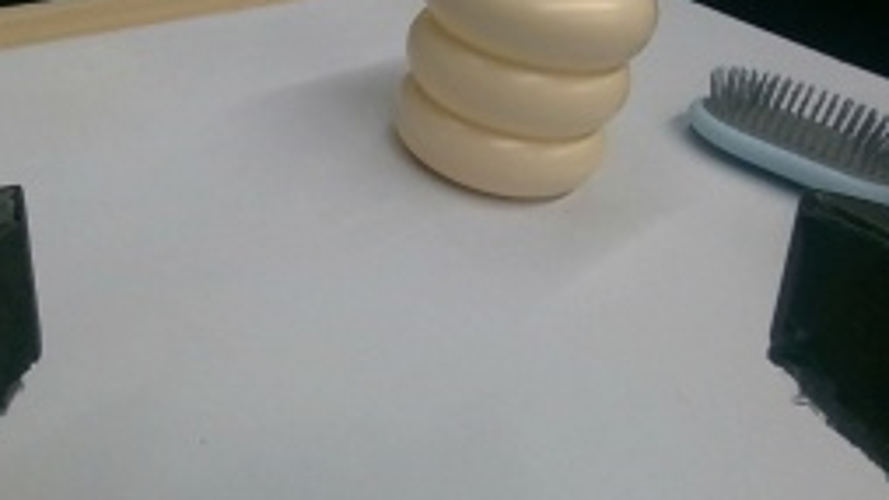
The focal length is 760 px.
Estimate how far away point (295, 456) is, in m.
0.222
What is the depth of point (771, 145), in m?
0.403
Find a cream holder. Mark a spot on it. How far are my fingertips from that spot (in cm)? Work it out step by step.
Where the fingertips would meet: pixel (400, 214), depth ≈ 11.4 cm
Cream holder: pixel (533, 26), depth ≈ 29.9 cm
Ahead = object depth - fingertip depth = 29.9 - 11.4 = 18.5 cm
Right of the fingertips ≈ 6.8 cm
Down from the fingertips ≈ -6.2 cm
Distance = √(ahead² + right² + down²) = √(18.5² + 6.8² + (-6.2)²) = 20.7 cm
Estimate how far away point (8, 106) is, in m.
0.347
